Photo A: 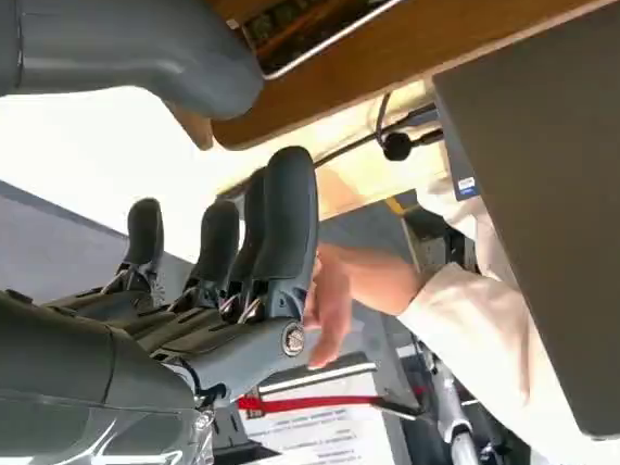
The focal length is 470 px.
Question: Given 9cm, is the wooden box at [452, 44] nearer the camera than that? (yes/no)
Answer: no

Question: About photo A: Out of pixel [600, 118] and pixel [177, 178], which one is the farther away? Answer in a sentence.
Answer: It's pixel [177, 178].

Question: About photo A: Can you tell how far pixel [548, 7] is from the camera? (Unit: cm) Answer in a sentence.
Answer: The depth is 12.8cm.

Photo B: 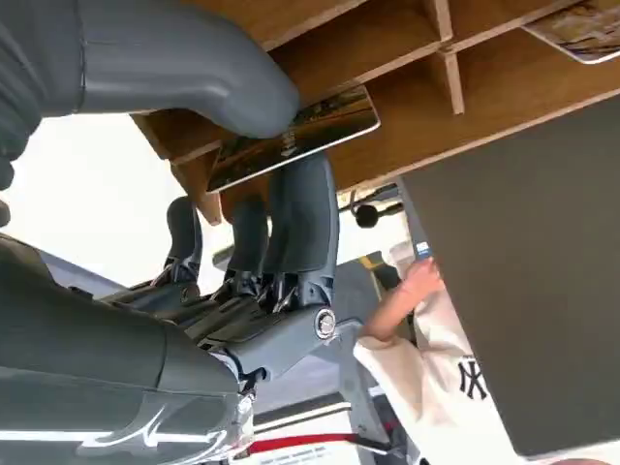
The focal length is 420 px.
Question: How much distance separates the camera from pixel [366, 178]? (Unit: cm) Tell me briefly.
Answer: Maybe 15.9cm.

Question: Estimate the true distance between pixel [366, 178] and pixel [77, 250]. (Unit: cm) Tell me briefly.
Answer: ~37.1cm

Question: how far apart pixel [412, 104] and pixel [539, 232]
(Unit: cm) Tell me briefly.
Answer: About 17.7cm apart.

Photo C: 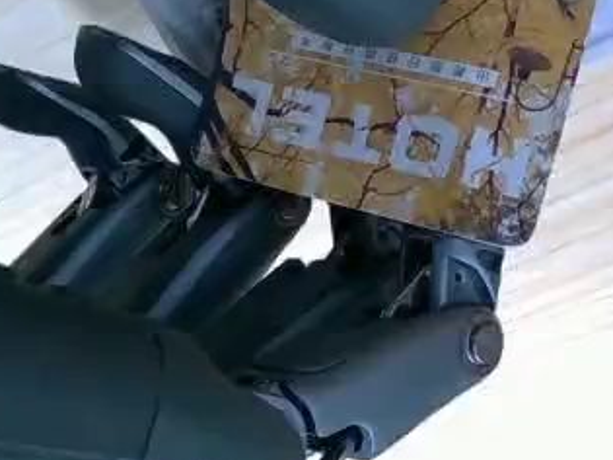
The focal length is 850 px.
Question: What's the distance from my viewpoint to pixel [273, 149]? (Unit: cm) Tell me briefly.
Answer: Estimated at 13.6cm.

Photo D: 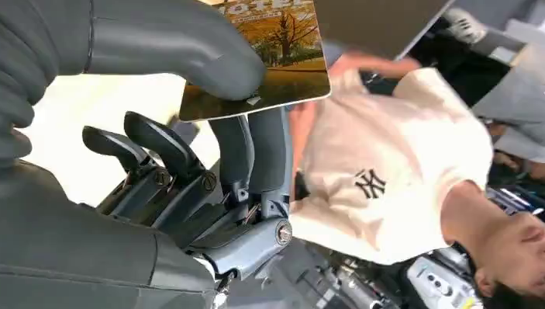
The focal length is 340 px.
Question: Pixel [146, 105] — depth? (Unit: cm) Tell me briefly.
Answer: About 46.1cm.

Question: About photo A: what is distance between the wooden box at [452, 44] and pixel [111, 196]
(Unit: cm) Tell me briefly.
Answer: Looks like 38.5cm.

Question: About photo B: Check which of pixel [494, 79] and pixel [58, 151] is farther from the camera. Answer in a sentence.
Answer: It would be pixel [58, 151].

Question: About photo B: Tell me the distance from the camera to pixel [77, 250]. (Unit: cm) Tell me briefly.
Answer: Looks like 42.1cm.

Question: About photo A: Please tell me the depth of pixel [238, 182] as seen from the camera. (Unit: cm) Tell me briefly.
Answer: 48.4cm from the camera.

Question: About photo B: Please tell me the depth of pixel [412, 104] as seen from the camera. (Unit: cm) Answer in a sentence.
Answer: It's roughly 16.9cm from the lens.

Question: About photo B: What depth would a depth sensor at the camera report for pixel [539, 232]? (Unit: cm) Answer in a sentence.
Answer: I'd say 29.2cm.

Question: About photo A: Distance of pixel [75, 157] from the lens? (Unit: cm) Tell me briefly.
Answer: About 36.8cm.

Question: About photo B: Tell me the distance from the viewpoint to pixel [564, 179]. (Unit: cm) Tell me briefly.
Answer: 31.1cm from the camera.

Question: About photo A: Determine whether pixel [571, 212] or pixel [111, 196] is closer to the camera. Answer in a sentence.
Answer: The nearer one is pixel [571, 212].

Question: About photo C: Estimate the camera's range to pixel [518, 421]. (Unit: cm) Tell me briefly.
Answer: Roughly 27.2cm.

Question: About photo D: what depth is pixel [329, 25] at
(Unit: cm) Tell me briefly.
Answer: 32.8cm, roughly.

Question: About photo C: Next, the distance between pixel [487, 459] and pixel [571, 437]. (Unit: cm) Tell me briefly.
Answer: Looks like 3.0cm.

